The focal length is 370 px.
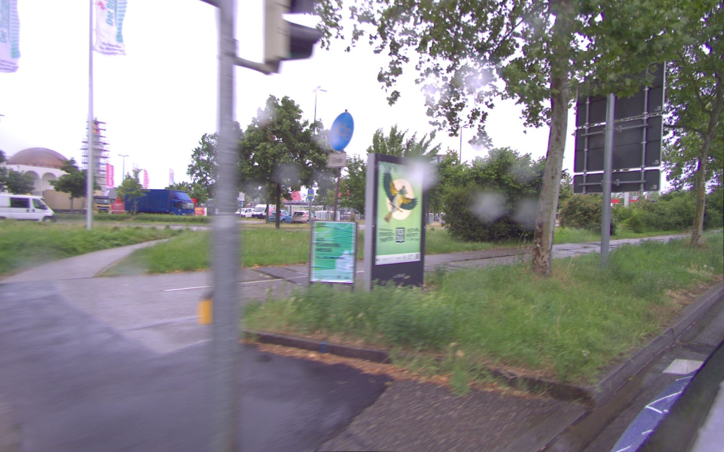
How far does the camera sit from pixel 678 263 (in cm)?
1074

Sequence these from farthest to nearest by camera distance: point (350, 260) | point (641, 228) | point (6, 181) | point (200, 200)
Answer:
point (200, 200), point (6, 181), point (641, 228), point (350, 260)

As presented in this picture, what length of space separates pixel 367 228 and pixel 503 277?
2.45m

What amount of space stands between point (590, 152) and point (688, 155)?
2355 centimetres

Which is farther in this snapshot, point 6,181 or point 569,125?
point 6,181

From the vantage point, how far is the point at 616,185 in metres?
9.39

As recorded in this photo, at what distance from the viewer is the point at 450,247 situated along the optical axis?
14.7m

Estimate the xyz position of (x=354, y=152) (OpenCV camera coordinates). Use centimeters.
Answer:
(-13, -277, 1558)

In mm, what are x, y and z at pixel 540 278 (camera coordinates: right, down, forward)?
(3179, 957, 6481)

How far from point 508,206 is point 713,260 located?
7839 millimetres

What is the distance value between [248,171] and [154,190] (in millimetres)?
30200

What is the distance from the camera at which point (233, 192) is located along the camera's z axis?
6.47ft

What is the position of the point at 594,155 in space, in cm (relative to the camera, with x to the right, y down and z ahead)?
(624, -168, 984)

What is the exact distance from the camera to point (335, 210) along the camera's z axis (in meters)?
5.64

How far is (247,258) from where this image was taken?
9941 millimetres

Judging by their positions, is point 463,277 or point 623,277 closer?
point 463,277

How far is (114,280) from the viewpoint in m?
7.32

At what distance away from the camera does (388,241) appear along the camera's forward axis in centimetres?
658

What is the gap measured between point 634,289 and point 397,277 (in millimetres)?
4017

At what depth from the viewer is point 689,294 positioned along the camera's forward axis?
272 inches

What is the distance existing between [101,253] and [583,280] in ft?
39.1

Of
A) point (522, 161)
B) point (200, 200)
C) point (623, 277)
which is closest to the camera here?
point (623, 277)

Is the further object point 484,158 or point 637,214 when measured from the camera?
point 637,214
